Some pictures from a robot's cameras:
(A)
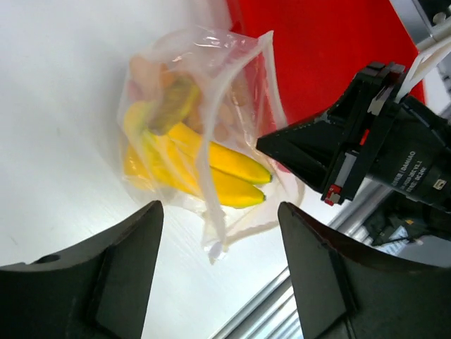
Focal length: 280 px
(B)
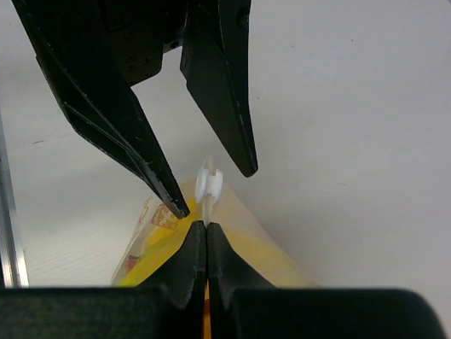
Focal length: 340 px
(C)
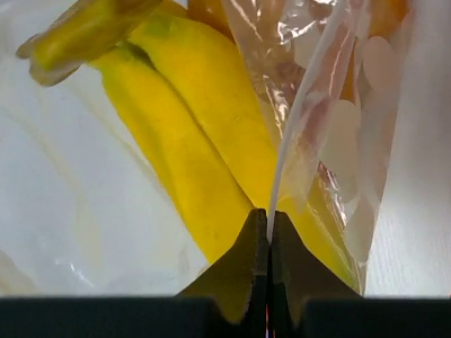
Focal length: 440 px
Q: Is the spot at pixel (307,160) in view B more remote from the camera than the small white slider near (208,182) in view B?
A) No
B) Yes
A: B) Yes
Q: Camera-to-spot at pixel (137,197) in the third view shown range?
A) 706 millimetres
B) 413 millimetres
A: B) 413 millimetres
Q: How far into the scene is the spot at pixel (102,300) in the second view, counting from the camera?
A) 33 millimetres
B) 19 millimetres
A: A) 33 millimetres
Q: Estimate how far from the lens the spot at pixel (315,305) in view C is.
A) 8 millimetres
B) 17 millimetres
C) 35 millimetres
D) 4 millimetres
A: C) 35 millimetres
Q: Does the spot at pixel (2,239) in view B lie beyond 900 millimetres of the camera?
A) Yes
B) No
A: B) No
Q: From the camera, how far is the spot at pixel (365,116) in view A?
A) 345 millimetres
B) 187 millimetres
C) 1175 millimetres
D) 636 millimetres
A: B) 187 millimetres
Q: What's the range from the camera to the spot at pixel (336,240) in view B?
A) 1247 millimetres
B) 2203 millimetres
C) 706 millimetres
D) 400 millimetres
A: D) 400 millimetres
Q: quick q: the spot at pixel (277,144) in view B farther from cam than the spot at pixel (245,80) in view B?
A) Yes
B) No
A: A) Yes
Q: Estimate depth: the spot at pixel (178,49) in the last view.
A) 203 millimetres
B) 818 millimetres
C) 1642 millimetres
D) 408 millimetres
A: A) 203 millimetres
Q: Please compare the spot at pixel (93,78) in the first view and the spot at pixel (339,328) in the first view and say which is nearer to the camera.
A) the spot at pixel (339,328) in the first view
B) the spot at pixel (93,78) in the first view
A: A) the spot at pixel (339,328) in the first view
